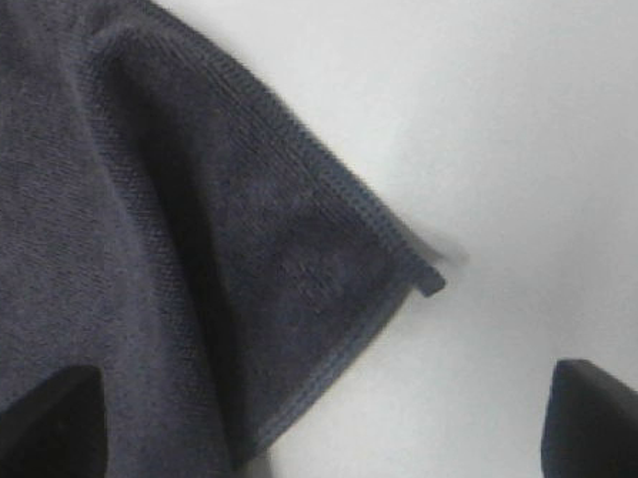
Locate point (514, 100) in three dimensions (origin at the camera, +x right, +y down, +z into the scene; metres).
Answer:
(0.045, -0.032, 0.166)

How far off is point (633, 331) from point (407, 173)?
0.064 meters

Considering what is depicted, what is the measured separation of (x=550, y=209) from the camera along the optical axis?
0.166 metres

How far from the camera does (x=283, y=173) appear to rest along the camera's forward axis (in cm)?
18.8

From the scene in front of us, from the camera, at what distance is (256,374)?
0.656 ft

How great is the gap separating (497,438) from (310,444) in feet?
0.173

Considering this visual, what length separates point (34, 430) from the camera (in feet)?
0.309

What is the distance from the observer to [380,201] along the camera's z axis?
0.183 meters

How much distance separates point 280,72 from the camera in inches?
7.48

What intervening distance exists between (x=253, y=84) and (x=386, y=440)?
0.102 meters

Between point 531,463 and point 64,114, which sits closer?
point 531,463

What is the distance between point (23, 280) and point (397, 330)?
5.03 inches

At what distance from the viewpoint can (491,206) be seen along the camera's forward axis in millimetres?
171

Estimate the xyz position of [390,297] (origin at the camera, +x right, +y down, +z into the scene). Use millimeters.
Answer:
(18, 15, 182)

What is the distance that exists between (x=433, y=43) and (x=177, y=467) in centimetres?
13.6

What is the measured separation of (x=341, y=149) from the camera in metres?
0.186

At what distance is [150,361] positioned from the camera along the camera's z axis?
8.28 inches

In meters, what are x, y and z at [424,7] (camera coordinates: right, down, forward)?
(0.025, -0.056, 0.171)

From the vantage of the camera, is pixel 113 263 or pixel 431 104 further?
pixel 113 263

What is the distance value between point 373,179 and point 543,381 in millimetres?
65
